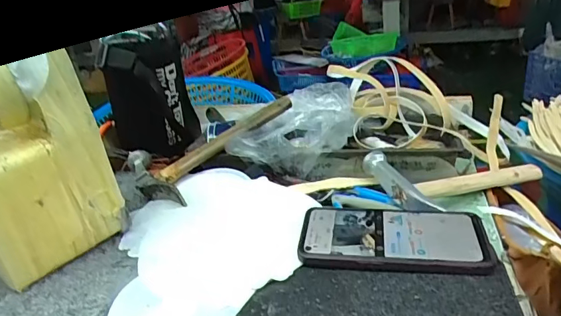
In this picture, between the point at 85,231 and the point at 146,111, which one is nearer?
the point at 85,231

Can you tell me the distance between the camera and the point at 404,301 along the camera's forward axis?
343 mm

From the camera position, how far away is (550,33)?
2.312m

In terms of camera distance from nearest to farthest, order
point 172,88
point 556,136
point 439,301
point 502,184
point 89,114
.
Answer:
point 439,301 < point 89,114 < point 502,184 < point 172,88 < point 556,136

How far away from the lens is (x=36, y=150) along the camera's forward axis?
37.8 cm

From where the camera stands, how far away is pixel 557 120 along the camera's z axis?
932mm

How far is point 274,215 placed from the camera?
494mm

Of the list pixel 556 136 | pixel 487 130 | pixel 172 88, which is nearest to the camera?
pixel 487 130

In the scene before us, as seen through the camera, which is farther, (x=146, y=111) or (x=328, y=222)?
(x=146, y=111)

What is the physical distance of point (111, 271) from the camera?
40.7cm

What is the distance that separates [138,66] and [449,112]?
41.0 centimetres

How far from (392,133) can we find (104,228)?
389 millimetres

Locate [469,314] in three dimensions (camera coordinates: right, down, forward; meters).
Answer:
(0.140, 0.116, 0.324)

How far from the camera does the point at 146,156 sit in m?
0.583

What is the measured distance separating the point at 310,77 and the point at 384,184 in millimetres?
2305

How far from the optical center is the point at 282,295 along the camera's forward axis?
361mm

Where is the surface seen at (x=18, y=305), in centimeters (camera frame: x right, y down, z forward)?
(-22.5, 12.7, 37.5)

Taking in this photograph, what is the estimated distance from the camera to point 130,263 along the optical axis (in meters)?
0.413

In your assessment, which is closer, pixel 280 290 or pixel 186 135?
pixel 280 290

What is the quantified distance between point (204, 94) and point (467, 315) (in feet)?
4.304

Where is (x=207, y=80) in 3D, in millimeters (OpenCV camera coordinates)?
(-210, -221, 1249)

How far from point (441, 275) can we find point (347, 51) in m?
2.028

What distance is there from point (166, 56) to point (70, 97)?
9.69 inches
